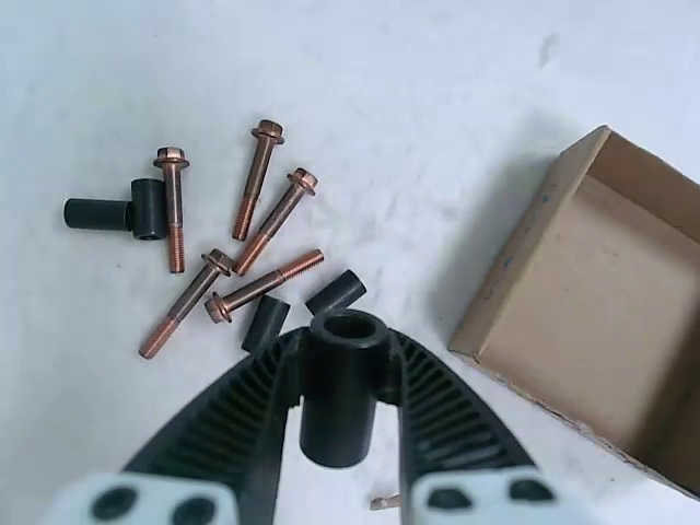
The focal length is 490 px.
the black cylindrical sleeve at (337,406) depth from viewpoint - 0.122 meters
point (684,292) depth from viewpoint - 0.314 meters
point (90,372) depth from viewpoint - 0.283 meters
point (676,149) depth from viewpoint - 0.324 meters
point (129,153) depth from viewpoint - 0.295 meters
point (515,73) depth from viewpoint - 0.319 meters
